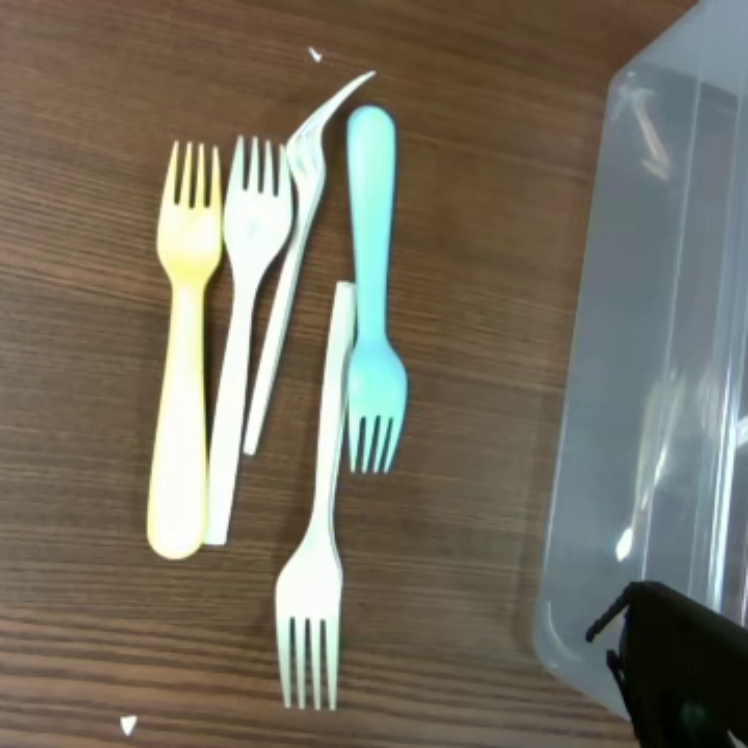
Select left or right: where is the blue fork seen at 379,385 relative to the gripper in the picture?
a. left b. right
b.
In the picture, would the yellow fork seen at 190,208 be moved right or left to get to the white fork seen at 310,582?
a. left b. right
b.
To get the yellow fork seen at 190,208 over to the blue handle, would it have to go right or left in the image?
a. left b. right
b.
Hey, in this wrist-cam shot, is the white fork seen at 310,582 down or up from the blue fork seen at 379,385?
a. up b. down
b.
If the robot picked up the blue fork seen at 379,385, which way would it have to carry it in the image to reach the blue handle, down or up?
a. down b. up
b.
